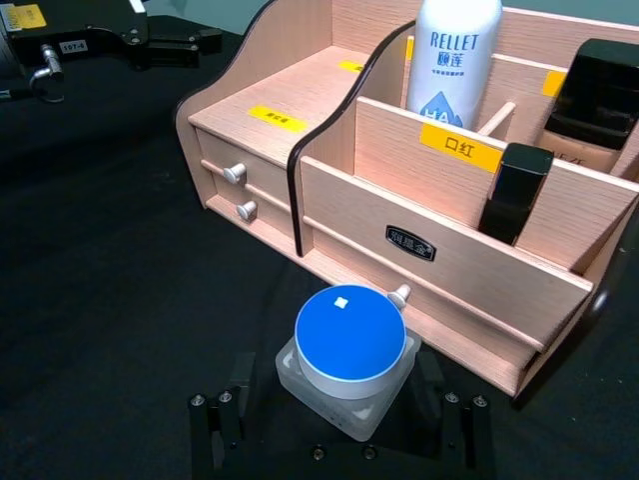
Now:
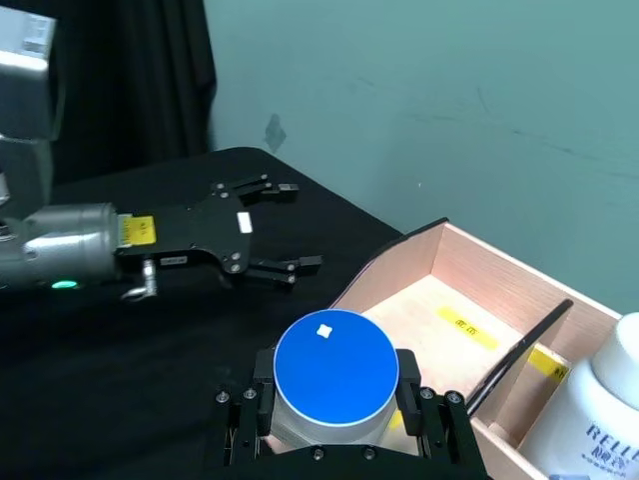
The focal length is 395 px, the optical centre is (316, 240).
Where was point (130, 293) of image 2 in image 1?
[36, 75]
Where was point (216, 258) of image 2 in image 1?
[114, 35]
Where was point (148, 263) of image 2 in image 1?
[46, 47]
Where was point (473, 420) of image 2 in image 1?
[359, 96]
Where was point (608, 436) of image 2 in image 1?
[443, 34]
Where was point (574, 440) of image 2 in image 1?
[425, 60]
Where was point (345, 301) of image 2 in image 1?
[247, 56]
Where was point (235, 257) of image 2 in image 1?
[133, 32]
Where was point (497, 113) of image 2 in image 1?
out of view
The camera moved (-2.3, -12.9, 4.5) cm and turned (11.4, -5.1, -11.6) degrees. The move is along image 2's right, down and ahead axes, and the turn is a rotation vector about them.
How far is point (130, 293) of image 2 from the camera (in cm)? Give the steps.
Match in image 1: (36, 75)
Lens distortion: small
Corrected for the turn = (36, 75) rotated by (-11.4, 5.1, 11.6) degrees = (128, 124)
Parallax in y = 124 - 293 = -169 px
Pixels from centre = 124 - 240 = -116 px
Depth = (focal length * move down - pixels from centre * move ahead) / parallax = (395 * (-12.9) - (-116) * 4.5) / (-169) = (-5095.5 - (-522)) / (-169) = -4573.5 / (-169) = 27.1 cm
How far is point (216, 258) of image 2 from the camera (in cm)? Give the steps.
Match in image 1: (114, 35)
Lens distortion: small
Corrected for the turn = (114, 35) rotated by (-11.4, 5.1, 11.6) degrees = (203, 103)
Parallax in y = 103 - 258 = -155 px
Pixels from centre = 103 - 240 = -137 px
Depth = (focal length * move down - pixels from centre * move ahead) / parallax = (395 * (-12.9) - (-137) * 4.5) / (-155) = (-5095.5 - (-616.5)) / (-155) = -4479 / (-155) = 28.9 cm
